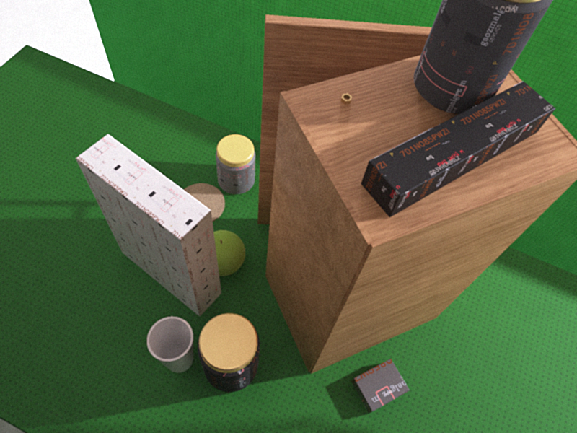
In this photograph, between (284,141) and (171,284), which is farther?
(171,284)

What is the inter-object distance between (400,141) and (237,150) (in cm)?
47.2

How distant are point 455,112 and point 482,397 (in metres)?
0.53

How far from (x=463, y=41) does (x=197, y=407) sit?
2.086 feet

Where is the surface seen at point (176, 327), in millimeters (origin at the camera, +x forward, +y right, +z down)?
(739, -172, 171)

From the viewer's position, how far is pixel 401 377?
2.552ft

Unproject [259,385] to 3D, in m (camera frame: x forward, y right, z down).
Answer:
(0.779, -0.047, 0.273)

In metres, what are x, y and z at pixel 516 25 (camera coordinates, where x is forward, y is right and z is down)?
(0.392, 0.185, -0.155)

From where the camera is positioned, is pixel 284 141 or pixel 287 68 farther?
pixel 287 68

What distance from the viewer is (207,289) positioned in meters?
0.78

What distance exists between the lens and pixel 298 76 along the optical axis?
0.61 metres

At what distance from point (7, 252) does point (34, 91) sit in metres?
0.40

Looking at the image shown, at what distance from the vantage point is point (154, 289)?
85.0cm

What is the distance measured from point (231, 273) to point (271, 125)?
11.48 inches

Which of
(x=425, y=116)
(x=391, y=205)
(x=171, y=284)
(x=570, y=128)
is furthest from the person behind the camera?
(x=570, y=128)

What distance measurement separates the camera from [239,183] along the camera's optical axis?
0.93 m

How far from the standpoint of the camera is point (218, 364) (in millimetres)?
659

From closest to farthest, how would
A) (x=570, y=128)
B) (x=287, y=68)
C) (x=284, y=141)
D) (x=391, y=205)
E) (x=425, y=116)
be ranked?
(x=391, y=205) → (x=425, y=116) → (x=284, y=141) → (x=287, y=68) → (x=570, y=128)

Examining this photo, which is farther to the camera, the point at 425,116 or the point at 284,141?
the point at 284,141

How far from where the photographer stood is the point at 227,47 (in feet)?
3.91

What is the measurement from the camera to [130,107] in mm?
1058

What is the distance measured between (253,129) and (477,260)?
91.9 cm

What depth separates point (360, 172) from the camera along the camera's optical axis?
1.451 ft
